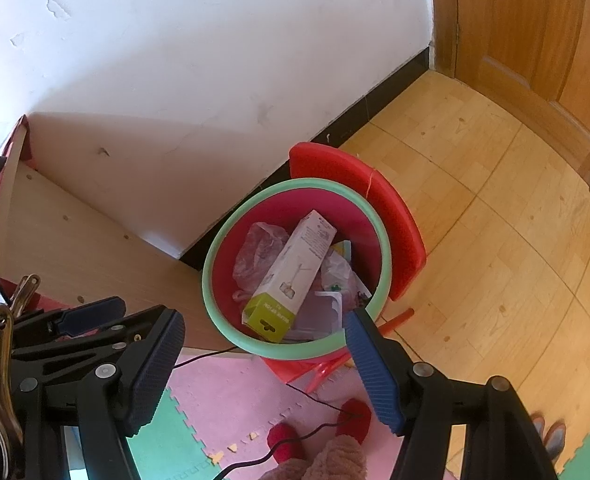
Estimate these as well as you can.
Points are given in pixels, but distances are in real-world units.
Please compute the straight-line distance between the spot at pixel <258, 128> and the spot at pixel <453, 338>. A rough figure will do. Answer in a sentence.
They're about 79 cm apart.
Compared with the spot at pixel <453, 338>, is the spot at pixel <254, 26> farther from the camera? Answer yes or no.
no
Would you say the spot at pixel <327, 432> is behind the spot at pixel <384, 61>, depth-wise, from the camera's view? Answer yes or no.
no
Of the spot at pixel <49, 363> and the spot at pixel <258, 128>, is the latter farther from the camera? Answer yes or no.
yes
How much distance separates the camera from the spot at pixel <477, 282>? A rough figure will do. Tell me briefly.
Maybe 72 cm.
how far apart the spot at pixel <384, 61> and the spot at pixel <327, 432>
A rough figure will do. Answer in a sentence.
It comes to 122 cm.
